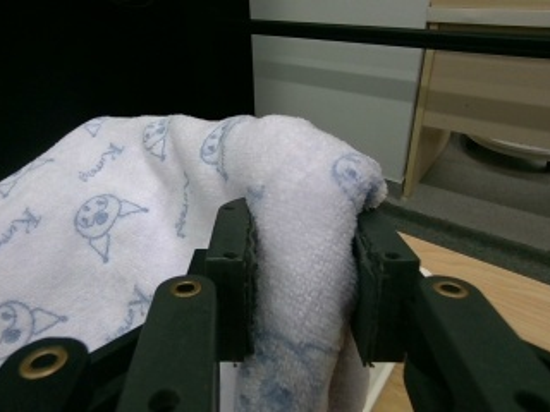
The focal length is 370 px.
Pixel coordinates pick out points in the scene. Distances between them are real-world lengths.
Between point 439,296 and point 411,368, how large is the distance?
0.060 ft

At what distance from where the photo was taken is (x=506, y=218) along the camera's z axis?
137.7 cm

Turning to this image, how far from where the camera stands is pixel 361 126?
146.3 cm

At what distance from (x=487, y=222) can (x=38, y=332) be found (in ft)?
4.954

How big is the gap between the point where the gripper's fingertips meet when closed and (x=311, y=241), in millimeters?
24

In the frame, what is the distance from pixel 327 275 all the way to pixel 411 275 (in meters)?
0.019

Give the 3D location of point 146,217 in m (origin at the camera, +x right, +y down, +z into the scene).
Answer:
(-0.049, 0.004, 0.142)

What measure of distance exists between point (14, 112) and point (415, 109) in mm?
1206

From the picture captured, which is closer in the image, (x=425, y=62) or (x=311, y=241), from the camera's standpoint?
(x=311, y=241)

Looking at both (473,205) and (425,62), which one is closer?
(425,62)

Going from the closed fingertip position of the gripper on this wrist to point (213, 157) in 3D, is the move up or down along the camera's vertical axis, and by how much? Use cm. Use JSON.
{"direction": "up", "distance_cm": 2.4}

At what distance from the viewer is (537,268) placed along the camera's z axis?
121.1cm

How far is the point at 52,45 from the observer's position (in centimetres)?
87.6

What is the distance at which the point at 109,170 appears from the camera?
165mm

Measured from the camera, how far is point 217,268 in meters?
0.076

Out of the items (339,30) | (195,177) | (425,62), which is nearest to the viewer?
(195,177)

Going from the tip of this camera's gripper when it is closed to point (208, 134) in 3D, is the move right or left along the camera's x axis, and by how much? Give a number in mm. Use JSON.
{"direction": "left", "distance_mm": 31}

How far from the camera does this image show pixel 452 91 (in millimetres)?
1244

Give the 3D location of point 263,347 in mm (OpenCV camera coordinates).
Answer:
(-3, 32, 84)

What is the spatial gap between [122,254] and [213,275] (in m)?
0.073

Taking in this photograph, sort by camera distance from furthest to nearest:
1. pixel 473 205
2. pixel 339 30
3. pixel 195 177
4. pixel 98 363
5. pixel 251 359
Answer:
1. pixel 473 205
2. pixel 339 30
3. pixel 195 177
4. pixel 251 359
5. pixel 98 363

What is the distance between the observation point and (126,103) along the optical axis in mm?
1089

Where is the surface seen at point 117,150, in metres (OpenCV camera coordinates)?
(-0.074, -0.026, 0.172)

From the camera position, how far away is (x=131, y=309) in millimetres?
121

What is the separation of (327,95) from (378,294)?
147.8 cm

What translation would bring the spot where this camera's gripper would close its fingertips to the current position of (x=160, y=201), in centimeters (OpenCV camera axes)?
(-5.0, -0.8, 3.4)
